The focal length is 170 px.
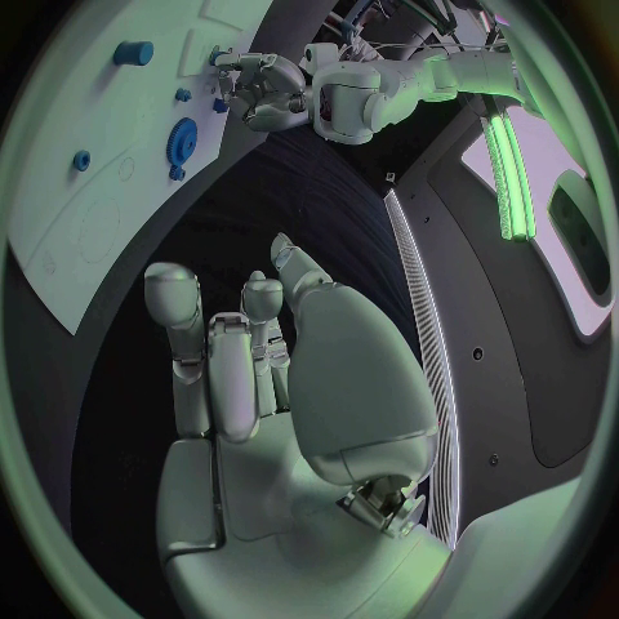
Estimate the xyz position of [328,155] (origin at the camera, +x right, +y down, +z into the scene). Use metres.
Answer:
(0.329, -1.722, 2.059)

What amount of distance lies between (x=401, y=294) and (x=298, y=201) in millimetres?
1123

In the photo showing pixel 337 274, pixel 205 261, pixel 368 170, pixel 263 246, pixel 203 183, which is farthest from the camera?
pixel 368 170

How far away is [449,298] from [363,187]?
178.3cm

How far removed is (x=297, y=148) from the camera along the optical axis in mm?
1583

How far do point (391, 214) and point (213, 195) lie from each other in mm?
2549

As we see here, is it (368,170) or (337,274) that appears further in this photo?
(368,170)

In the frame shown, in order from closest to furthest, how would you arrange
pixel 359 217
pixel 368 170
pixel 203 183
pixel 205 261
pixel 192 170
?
pixel 192 170, pixel 203 183, pixel 205 261, pixel 359 217, pixel 368 170

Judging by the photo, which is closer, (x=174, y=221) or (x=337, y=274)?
(x=174, y=221)

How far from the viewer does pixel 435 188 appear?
1659 millimetres

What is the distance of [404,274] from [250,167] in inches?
67.43

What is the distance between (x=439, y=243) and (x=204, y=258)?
80.00 inches

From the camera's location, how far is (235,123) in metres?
0.30

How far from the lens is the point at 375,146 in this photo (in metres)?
2.28

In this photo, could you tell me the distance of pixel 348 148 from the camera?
239.9 cm

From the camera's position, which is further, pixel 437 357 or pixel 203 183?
pixel 437 357

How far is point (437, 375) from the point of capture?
1039mm

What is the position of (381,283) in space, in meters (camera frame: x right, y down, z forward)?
(0.621, -0.169, 1.326)

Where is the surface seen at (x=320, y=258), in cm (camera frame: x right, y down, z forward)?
(9.4, -24.0, 101.1)

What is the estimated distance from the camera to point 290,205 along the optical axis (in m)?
1.08

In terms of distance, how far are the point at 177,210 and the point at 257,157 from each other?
3.726ft

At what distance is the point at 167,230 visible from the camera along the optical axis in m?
0.27

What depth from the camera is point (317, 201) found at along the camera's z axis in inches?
51.00
